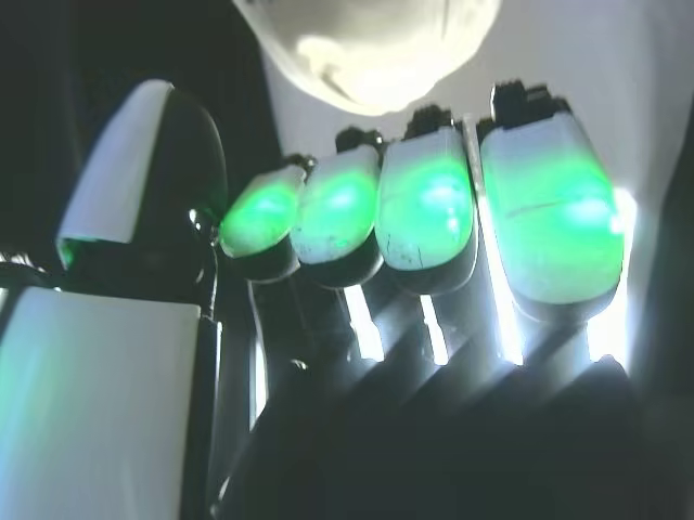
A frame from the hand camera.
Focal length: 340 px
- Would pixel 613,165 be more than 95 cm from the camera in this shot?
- no
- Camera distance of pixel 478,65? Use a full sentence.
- Seen from the camera, pixel 478,65 lies at a depth of 47.2 cm.
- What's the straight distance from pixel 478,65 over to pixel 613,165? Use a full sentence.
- The 3D distance between pixel 478,65 and pixel 613,165 comes to 23.9 cm.
